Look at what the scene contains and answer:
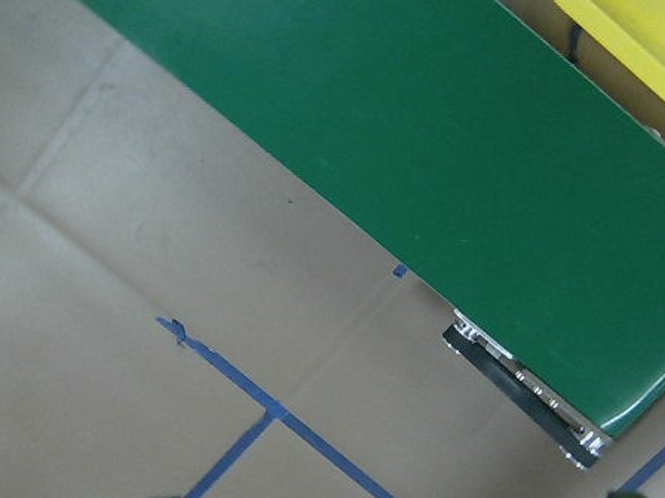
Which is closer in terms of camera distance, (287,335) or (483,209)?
(483,209)

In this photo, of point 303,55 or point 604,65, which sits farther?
point 604,65

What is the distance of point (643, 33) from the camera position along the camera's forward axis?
439mm

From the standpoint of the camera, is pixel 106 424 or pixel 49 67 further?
pixel 106 424

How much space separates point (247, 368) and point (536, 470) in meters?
0.230

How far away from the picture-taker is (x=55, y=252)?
512 mm

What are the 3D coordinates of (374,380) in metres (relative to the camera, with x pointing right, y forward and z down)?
(0.031, 0.507, 0.098)

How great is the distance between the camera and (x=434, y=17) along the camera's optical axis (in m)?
0.387

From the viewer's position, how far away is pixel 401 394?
1.666 feet

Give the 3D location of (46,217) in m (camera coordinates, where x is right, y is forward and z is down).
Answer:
(-0.209, 0.506, -0.023)

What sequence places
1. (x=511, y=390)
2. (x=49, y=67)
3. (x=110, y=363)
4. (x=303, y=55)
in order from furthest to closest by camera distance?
(x=110, y=363) → (x=49, y=67) → (x=511, y=390) → (x=303, y=55)

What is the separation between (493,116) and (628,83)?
0.120 metres

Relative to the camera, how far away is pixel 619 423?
42.1 cm

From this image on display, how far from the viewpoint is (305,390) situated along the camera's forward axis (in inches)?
20.26

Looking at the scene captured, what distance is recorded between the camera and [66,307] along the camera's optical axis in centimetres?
52.0

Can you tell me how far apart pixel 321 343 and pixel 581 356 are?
18.4 centimetres

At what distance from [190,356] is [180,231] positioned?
0.313 feet

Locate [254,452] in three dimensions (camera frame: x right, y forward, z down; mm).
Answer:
(-60, 529, 158)

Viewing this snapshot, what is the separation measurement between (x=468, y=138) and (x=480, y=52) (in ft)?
0.159

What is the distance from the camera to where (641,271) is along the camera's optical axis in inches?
15.90

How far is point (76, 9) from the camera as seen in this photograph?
47.4 cm

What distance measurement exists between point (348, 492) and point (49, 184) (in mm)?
321

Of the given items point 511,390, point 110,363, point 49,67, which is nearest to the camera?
point 511,390
